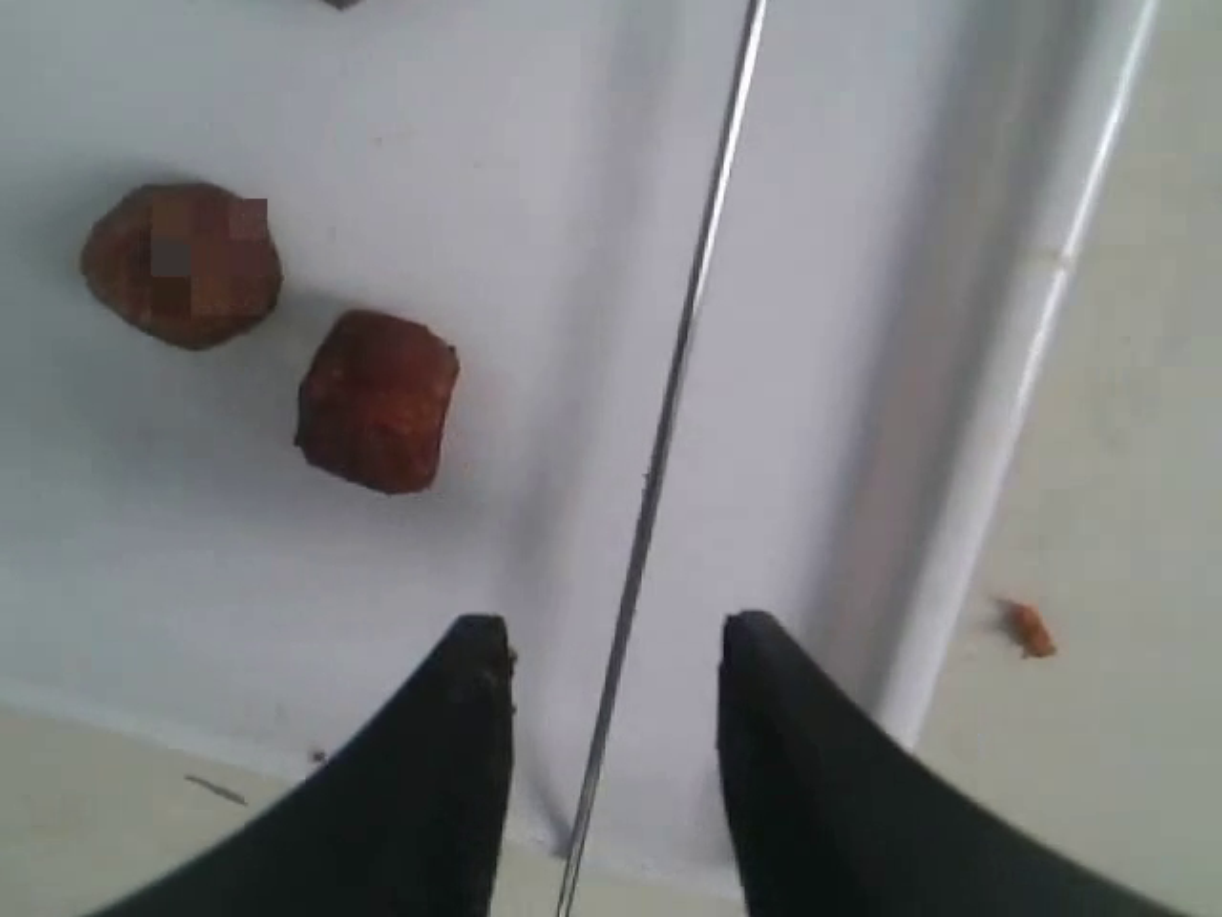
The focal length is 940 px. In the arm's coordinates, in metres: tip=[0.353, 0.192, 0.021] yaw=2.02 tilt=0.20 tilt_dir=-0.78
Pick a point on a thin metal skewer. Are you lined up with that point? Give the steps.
Thin metal skewer: pixel (749, 46)
Where the gripper would land: (656, 544)
Gap right in the image: about 0.008 m
Gap up in the image: about 0.074 m
Image right, in the arm's axes = (cos(yaw), sin(yaw)) = (cos(2.02), sin(2.02)) = (-0.434, 0.901)
Image up, in the arm's axes = (-sin(yaw), cos(yaw)) = (-0.901, -0.434)
Move = gap right * image right + gap up * image up = 0.008 * (-0.434, 0.901) + 0.074 * (-0.901, -0.434) = (-0.070, -0.025) m
Goal = tip + move = (0.353, 0.192) + (-0.070, -0.025) = (0.283, 0.167) m
Distance to move = sqrt((-0.070)^2 + (-0.025)^2) = 0.074 m
Lined up (within 0.02 m)? 0.074 >= 0.02, so no
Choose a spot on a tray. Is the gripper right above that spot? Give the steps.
Tray: pixel (482, 170)
Where the gripper would land: (656, 544)
Gap right in the image: about -0.028 m
Gap up in the image: about 0.057 m
Image right, in the arm's axes = (cos(yaw), sin(yaw)) = (cos(2.02), sin(2.02)) = (-0.434, 0.901)
Image up, in the arm's axes = (-sin(yaw), cos(yaw)) = (-0.901, -0.434)
Move = gap right * image right + gap up * image up = -0.028 * (-0.434, 0.901) + 0.057 * (-0.901, -0.434) = (-0.039, -0.050) m
Goal = tip + move = (0.353, 0.192) + (-0.039, -0.050) = (0.314, 0.142) m
Distance to move = sqrt((-0.039)^2 + (-0.050)^2) = 0.063 m
Lined up (within 0.02 m)? 0.063 >= 0.02, so no
